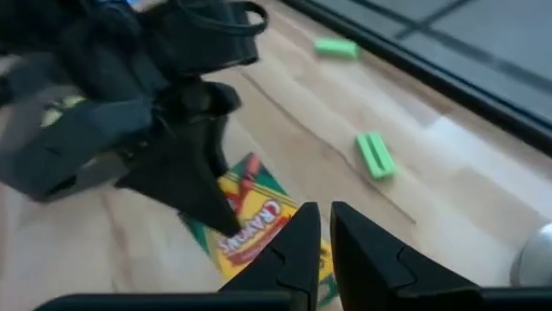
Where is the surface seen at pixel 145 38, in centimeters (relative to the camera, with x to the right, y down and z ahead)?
(-7.7, -6.9, 21.3)

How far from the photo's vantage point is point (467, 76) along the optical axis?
34.0cm

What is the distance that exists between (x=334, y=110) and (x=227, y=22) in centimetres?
19.6

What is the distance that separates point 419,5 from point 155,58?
7.242 feet

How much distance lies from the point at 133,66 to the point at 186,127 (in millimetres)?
46

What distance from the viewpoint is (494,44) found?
1.668m

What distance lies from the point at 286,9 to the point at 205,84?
355mm

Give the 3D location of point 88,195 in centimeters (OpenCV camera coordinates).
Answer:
(-19.7, 4.2, 38.0)

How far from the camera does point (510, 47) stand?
63.94 inches

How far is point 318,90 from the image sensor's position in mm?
406

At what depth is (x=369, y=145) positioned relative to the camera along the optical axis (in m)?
0.320

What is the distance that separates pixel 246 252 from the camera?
0.748ft

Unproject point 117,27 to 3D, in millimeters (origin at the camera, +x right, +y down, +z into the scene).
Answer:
(-90, -73, 207)

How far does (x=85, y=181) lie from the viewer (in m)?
0.383

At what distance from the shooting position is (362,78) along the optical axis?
1.320ft

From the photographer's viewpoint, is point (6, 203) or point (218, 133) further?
point (6, 203)

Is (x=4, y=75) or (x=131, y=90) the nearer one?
(x=131, y=90)

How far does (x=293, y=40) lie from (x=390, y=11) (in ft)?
6.096

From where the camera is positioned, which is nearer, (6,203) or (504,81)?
(6,203)

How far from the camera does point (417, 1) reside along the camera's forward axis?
6.833ft

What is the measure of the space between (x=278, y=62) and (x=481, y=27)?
1.782 meters

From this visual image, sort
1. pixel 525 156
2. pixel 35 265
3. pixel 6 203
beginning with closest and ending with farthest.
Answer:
pixel 525 156 → pixel 35 265 → pixel 6 203

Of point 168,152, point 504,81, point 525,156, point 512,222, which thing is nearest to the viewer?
point 168,152
